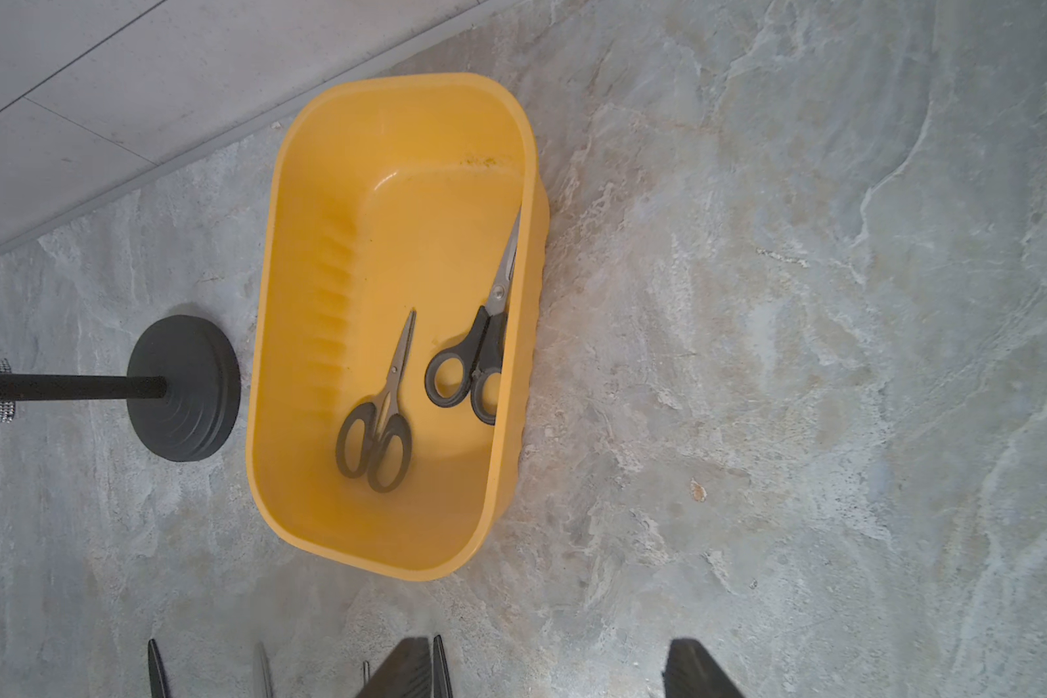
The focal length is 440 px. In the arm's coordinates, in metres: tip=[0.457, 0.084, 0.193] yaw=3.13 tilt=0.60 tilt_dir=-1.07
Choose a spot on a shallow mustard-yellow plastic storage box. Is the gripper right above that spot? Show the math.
Shallow mustard-yellow plastic storage box: pixel (297, 328)
Where the gripper would land: (643, 513)
Gap right in the image: about -0.218 m
Gap up in the image: about 0.105 m
Image right, in the arm's axes = (cos(yaw), sin(yaw)) = (cos(3.13), sin(3.13)) = (-1.000, 0.012)
Image up, in the arm's axes = (-sin(yaw), cos(yaw)) = (-0.012, -1.000)
Move = gap right * image right + gap up * image up = -0.218 * (-1.000, 0.012) + 0.105 * (-0.012, -1.000) = (0.217, -0.108) m
Target = tip + move = (0.457, 0.084) + (0.217, -0.108) = (0.674, -0.024) m
Distance to move = sqrt(0.217^2 + (-0.108)^2) = 0.242 m
Lined up (within 0.02 m)? 0.242 >= 0.02, so no
